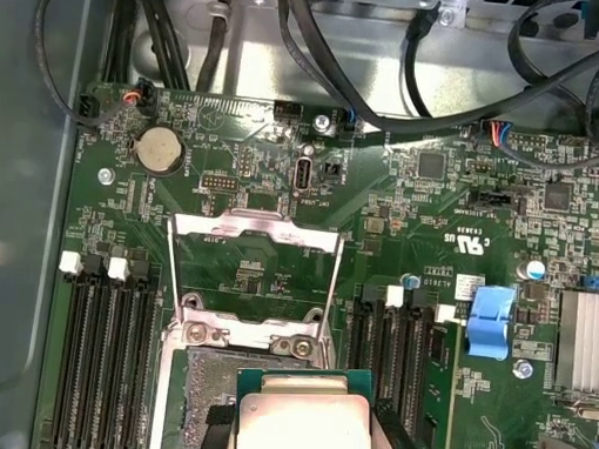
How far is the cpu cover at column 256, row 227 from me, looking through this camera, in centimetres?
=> 20.6
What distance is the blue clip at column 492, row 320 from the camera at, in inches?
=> 7.9
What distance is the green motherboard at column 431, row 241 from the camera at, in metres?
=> 0.208
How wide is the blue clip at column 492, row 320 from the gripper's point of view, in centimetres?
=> 1.7
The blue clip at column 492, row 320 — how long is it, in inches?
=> 1.2
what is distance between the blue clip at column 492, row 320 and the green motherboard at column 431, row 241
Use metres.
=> 0.043
